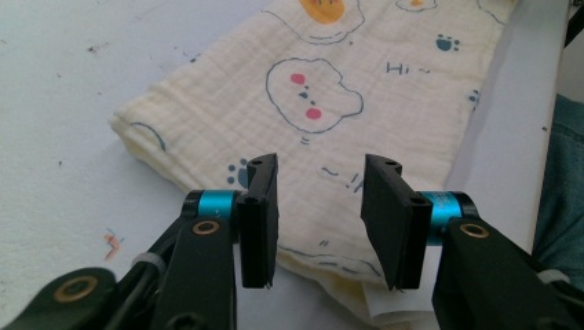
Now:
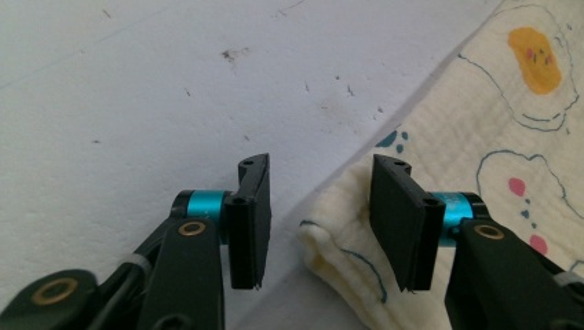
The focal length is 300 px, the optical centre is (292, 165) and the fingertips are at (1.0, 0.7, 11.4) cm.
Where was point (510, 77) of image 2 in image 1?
[293, 14]
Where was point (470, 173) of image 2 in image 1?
[261, 73]
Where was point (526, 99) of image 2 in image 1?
[313, 27]
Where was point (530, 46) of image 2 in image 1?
out of view
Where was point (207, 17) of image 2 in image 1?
[79, 30]
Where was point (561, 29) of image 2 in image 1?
out of view
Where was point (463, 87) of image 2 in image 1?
[250, 23]
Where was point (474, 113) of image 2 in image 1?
[259, 35]
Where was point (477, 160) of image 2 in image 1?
[267, 65]
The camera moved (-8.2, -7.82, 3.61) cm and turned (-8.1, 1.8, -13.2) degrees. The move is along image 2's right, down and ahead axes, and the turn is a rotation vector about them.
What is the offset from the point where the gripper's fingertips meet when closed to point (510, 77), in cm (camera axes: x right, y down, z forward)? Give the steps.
Same point in image 1: (293, 14)
Lens distortion: small
Corrected for the turn = (293, 14) rotated by (8.1, -1.8, 13.2) degrees = (326, -39)
Parallax in x = 326 - 510 = -184 px
Pixels from centre = 326 - 292 = 34 px
Depth = (focal length * move right - pixels from centre * move ahead) / parallax = (300 * (-8.2) - 34 * 3.61) / (-184) = (-2460 - 122.74) / (-184) = -2582.74 / (-184) = 14.0 cm
Right of the camera = (x - centre x) * depth / focal length = (510 - 292) * 14.0 / 300 = 10.2 cm
Down from the camera = (y - centre y) * depth / focal length = (77 - 165) * 14.0 / 300 = -4.1 cm
From the fingertips = (right, down, depth) - fingertips = (10.2, -4.1, 14.0) - (1.0, 0.7, 11.4) = (9.2, -4.8, 2.6) cm
If I closed now, would that point be between the fingertips? no
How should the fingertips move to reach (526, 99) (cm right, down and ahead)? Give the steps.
Same point in image 1: (313, 27)
Lens distortion: small
Corrected for the turn = (313, 27) rotated by (8.1, -1.8, 13.2) degrees = (343, -19)
Parallax in x = 343 - 526 = -183 px
Pixels from centre = 343 - 292 = 51 px
Depth = (focal length * move right - pixels from centre * move ahead) / parallax = (300 * (-8.2) - 51 * 3.61) / (-183) = (-2460 - 184.11) / (-183) = -2644.11 / (-183) = 14.4 cm
Right of the camera ≈ 11.4 cm
Down from the camera ≈ -3.2 cm
From the fingertips = (right, down, depth) - fingertips = (11.4, -3.2, 14.4) - (1.0, 0.7, 11.4) = (10.4, -3.9, 3.0) cm
If I closed now, would that point be between the fingertips? no
